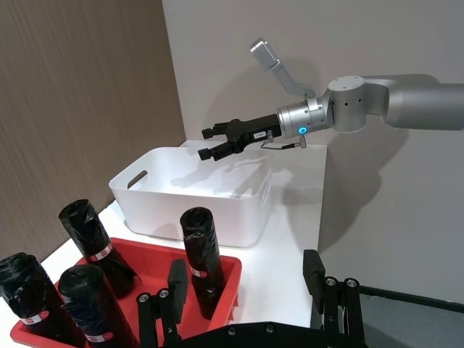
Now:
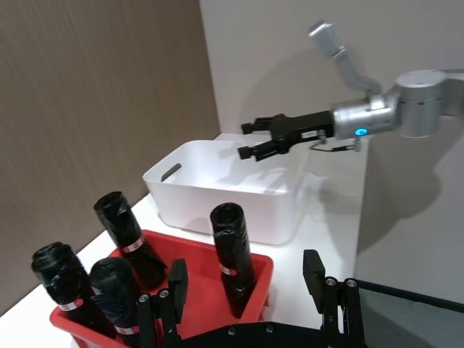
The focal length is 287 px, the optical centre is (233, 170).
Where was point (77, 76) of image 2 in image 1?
[36, 81]
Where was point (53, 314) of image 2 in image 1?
[14, 329]
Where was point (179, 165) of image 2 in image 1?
[145, 172]
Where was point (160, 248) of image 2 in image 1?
[128, 255]
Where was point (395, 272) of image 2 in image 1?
[354, 268]
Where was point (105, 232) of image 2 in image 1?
[69, 241]
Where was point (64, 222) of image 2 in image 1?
[23, 233]
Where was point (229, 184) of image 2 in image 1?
[196, 189]
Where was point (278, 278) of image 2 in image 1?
[245, 279]
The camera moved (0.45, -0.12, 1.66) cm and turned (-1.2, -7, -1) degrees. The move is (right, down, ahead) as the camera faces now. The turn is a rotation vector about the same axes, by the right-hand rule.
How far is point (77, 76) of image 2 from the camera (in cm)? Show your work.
Match in image 1: (36, 81)
Lens distortion: small
Corrected for the turn = (36, 81) rotated by (1.2, 7, 1) degrees = (84, 78)
Shift in x = 84 - 77 = 7 px, too small to triangulate
Depth by eye ≈ 52.4 cm
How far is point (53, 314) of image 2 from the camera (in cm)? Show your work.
Match in image 1: (14, 329)
Lens distortion: small
Corrected for the turn = (14, 329) rotated by (1.2, 7, 1) degrees = (65, 306)
Shift in x = 65 - 53 = 12 px
Pixels from centre = 65 - 233 = -168 px
Depth = (focal length × move right - pixels from centre × move ahead) / shift = (287 × 0.45 - (-168) × 1.66) / 12 = (129.15 - (-278.88)) / 12 = 408.03 / 12 = 34.0 cm
